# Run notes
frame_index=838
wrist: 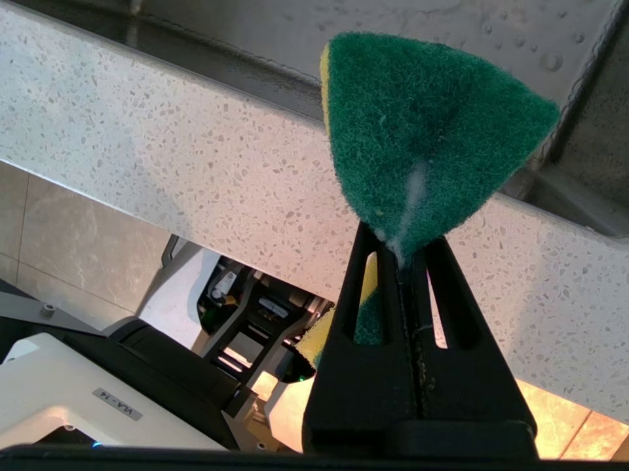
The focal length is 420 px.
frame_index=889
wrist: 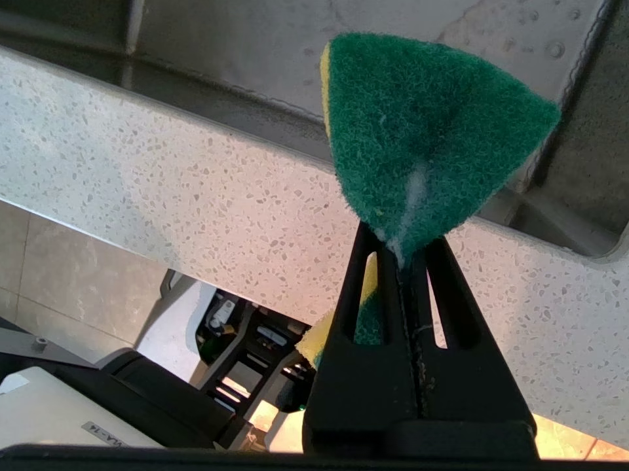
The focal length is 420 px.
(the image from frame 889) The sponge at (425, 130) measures 44 mm across.
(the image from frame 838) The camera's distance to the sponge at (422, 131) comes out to 99 mm.
